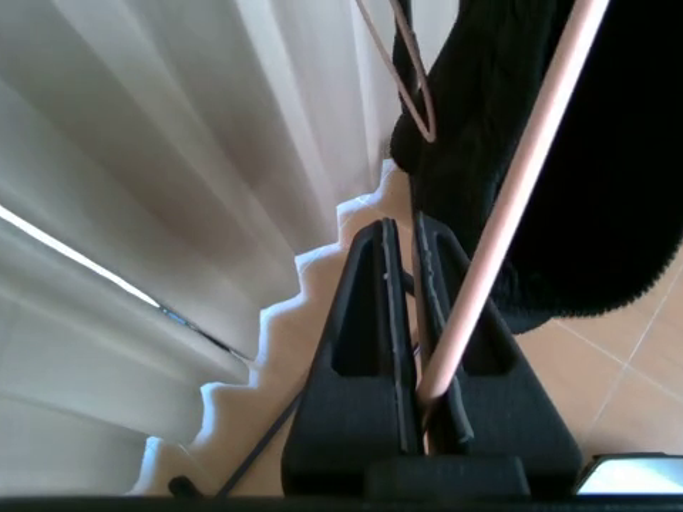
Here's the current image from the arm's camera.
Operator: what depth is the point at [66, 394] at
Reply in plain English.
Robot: Roughly 78.6 cm from the viewpoint.
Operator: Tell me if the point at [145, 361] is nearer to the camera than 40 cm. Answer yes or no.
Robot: no
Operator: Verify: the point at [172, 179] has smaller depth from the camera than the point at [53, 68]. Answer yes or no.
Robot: no
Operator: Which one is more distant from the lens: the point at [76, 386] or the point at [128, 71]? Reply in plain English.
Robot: The more distant is the point at [76, 386].
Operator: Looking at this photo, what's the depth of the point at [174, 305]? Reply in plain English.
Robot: Maybe 87.8 cm.
